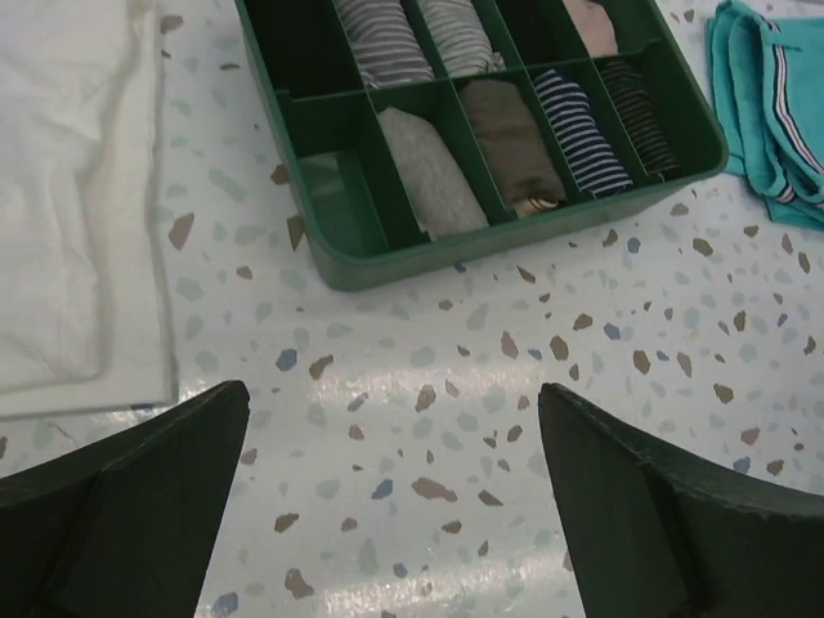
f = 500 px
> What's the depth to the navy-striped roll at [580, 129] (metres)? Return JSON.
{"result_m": 0.358}
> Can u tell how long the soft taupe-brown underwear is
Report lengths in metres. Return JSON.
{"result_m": 0.090}
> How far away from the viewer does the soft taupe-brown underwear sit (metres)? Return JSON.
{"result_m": 0.336}
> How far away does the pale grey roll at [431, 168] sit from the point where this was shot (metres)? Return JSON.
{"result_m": 0.333}
